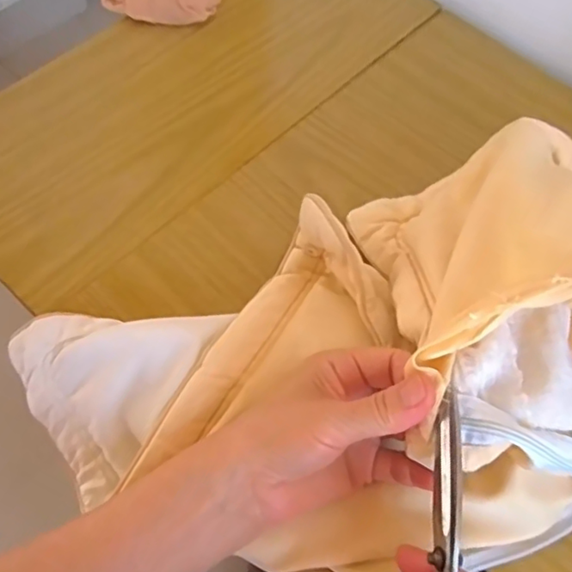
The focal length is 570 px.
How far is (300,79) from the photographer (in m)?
0.462

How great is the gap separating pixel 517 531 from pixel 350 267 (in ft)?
0.538

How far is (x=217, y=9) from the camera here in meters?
0.489

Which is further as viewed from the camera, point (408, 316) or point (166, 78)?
point (166, 78)

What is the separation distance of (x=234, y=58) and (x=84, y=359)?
27.8 cm

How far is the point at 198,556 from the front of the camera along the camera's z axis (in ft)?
0.892

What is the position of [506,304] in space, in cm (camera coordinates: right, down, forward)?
(9.3, 0.8, 24.7)

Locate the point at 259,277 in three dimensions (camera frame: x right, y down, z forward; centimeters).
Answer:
(-1.8, -0.5, 37.2)

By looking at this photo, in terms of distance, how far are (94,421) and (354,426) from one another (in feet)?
0.520

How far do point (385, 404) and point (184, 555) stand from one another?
0.122 meters

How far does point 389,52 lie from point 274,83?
0.101 m

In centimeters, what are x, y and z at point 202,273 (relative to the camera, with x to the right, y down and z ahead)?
(-5.5, -0.7, 37.1)

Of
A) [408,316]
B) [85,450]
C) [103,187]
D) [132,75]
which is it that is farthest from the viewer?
[132,75]

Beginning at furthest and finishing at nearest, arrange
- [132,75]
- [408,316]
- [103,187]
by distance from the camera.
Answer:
[132,75]
[103,187]
[408,316]

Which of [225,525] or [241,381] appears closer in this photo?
[225,525]

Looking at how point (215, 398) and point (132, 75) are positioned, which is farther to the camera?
point (132, 75)

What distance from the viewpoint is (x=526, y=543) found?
11.72 inches

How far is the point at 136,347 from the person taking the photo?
1.026 ft

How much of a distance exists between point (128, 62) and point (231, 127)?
0.341 ft

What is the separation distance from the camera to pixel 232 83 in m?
0.455

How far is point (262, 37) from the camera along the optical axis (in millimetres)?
485

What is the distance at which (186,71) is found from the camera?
45.8 centimetres

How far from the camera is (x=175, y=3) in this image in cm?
46.7
